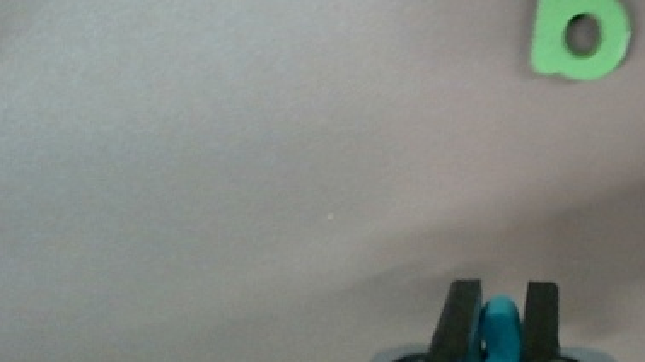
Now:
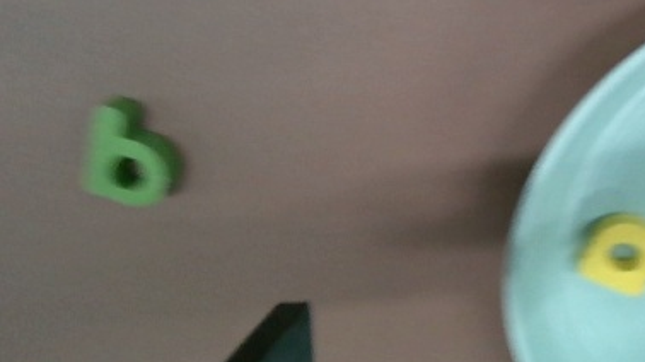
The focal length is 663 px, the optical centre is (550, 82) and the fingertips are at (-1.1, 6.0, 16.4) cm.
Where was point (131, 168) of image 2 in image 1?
[584, 29]
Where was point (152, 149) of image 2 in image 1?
out of view
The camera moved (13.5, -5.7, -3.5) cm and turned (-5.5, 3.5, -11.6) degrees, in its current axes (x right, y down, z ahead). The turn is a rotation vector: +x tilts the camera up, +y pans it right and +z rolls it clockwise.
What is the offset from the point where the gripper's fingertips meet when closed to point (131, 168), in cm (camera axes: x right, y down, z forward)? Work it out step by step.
In image 1: (584, 29)
Lens distortion: small
Corrected for the turn = (584, 29) rotated by (5.5, -3.5, 11.6) degrees = (560, -31)
Disparity in x = 560 - 131 = 429 px
Pixels from centre = 560 - 550 = 10 px
Depth = (focal length * move right - pixels from centre * move ahead) / disparity = (663 * 13.5 - 10 * (-3.5)) / 429 = (8950.5 - (-35)) / 429 = 8985.5 / 429 = 20.9 cm
Right of the camera ≈ -13.4 cm
Down from the camera ≈ 2.7 cm
Offset = (right, down, depth) - fingertips = (-13.4, 2.7, 20.9) - (-1.1, 6.0, 16.4) = (-12.3, -3.3, 4.5) cm
Is that point where the fingertips would close? no
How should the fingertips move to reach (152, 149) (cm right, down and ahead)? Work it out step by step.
In image 1: out of view, so can't triangulate
Depth by eye ≈ 20.5 cm
Right of the camera = (x - centre x) * depth / focal length = (152 - 550) * 20.5 / 663 = -12.3 cm
Down from the camera = (y - centre y) * depth / focal length = (149 - 82) * 20.5 / 663 = 2.1 cm
Offset = (right, down, depth) - fingertips = (-12.3, 2.1, 20.5) - (-1.1, 6.0, 16.4) = (-11.2, -3.9, 4.1) cm
Is that point where the fingertips would close? no
